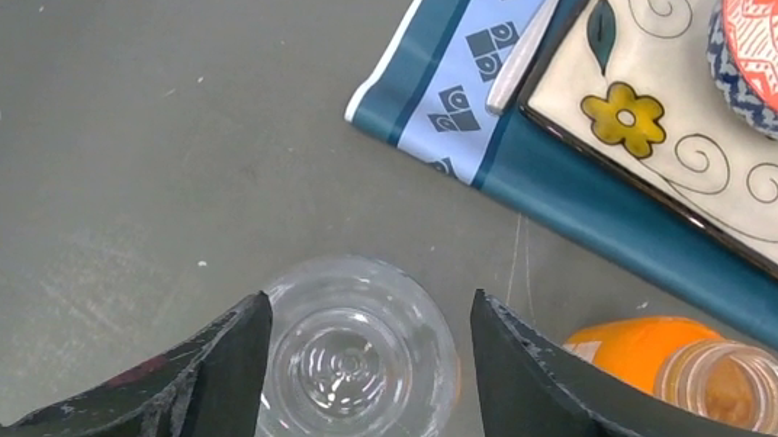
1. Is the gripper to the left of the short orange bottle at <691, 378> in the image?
Yes
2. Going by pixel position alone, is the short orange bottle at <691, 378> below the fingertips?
Yes
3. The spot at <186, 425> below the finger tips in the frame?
Yes
